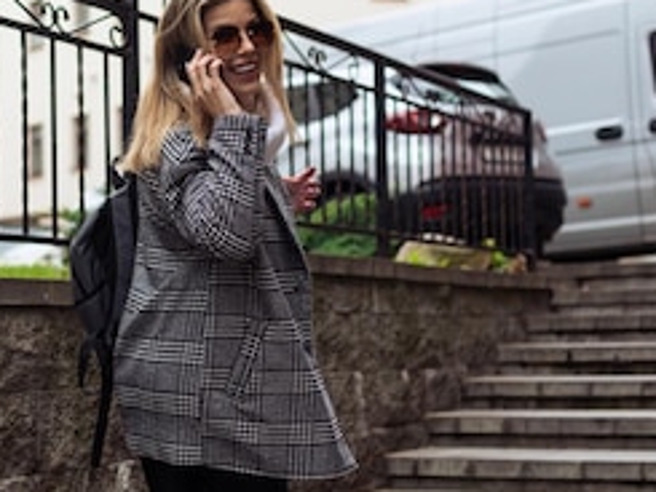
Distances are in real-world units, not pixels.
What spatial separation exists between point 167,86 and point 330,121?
24.6 ft

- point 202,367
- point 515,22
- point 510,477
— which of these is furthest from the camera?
point 515,22

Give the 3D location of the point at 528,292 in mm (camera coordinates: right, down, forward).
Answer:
(1204, 279, 9785)

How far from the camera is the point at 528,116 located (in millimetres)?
10546

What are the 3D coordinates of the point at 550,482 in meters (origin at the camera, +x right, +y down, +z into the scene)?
(0.99, 1.06, 7.33)

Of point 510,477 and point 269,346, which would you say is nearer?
point 269,346

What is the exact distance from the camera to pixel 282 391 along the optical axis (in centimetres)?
386

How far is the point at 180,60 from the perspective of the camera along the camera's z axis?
159 inches

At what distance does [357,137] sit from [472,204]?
129cm

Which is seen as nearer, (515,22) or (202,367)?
(202,367)

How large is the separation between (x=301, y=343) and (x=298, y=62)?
4.12 m

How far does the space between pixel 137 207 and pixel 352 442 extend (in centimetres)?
352

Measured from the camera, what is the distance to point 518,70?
13.5m

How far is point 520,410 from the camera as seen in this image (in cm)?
854

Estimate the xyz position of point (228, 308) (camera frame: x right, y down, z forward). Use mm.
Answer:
(-239, 151, 3867)

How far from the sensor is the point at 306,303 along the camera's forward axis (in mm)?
4092

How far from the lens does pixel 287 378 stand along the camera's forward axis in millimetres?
3878

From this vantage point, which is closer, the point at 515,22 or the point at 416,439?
the point at 416,439

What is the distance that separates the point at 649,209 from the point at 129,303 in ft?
29.9

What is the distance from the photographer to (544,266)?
10.9 metres

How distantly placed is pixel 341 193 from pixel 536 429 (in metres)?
2.38

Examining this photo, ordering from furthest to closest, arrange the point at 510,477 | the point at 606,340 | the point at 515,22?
the point at 515,22
the point at 606,340
the point at 510,477

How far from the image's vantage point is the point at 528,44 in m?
13.4
